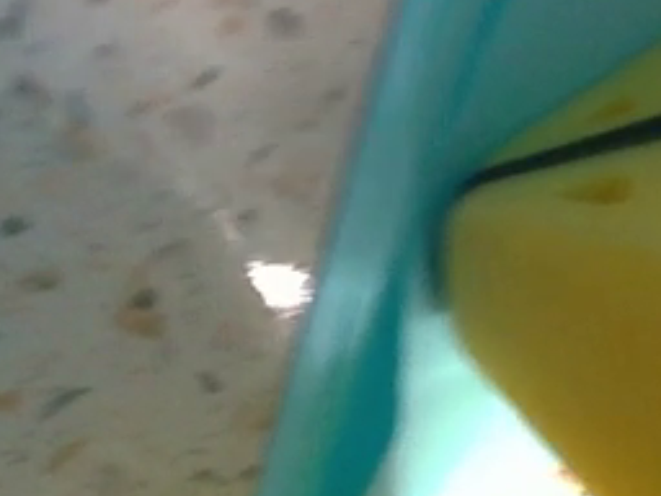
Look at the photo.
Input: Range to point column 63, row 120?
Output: 2.7 in
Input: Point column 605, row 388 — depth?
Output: 2.9 in
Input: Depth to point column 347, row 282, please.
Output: 3.5 in
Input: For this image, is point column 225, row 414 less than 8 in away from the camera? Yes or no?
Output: Yes
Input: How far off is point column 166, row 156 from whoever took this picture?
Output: 2.9 in
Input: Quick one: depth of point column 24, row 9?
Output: 2.6 in
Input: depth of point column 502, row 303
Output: 3.3 in
